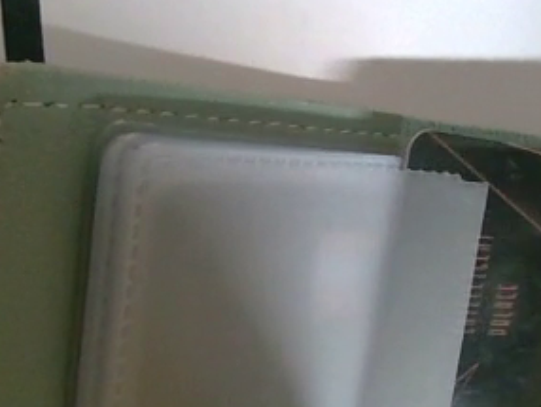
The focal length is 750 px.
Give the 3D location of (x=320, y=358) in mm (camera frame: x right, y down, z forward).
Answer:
(6, 19, 92)

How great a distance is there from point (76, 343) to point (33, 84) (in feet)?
0.087

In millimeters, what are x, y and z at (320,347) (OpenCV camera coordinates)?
(6, 18, 91)

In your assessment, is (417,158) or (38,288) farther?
(417,158)

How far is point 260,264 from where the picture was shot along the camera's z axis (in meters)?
0.084

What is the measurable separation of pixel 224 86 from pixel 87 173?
0.076 ft

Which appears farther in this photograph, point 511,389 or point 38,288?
point 511,389

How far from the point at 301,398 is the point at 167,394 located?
1.9cm

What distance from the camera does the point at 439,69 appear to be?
0.113 meters

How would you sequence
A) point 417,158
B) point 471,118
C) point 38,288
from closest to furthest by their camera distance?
1. point 38,288
2. point 417,158
3. point 471,118

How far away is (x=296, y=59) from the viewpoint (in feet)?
0.321

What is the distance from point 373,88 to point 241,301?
0.040 metres

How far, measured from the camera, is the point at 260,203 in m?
0.083

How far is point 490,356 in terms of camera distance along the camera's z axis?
0.111 m

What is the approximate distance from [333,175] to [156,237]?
0.023 metres

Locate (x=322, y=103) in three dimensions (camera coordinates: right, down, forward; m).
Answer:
(0.007, -0.013, 0.098)

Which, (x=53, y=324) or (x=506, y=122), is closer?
(x=53, y=324)

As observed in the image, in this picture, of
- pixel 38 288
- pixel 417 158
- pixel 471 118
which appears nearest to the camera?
pixel 38 288

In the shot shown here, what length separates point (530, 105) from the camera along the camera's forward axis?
128 mm

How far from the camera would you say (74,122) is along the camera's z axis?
0.075 metres

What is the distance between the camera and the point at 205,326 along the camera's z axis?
0.081 meters

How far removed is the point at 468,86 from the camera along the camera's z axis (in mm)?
118

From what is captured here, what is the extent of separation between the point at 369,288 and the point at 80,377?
0.037 metres
